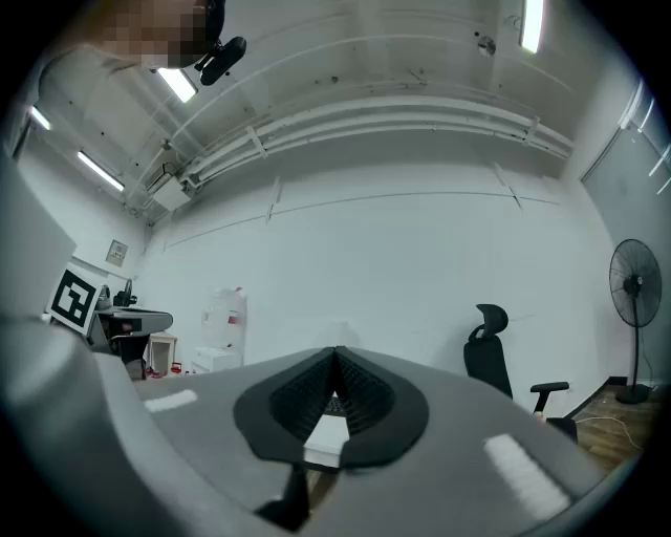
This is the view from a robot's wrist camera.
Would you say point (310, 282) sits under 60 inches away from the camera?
Yes.
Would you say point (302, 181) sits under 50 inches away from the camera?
No.
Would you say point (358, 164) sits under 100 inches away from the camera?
Yes.
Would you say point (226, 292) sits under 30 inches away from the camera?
No.
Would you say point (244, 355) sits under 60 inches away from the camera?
Yes.
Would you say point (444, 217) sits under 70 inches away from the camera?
Yes.
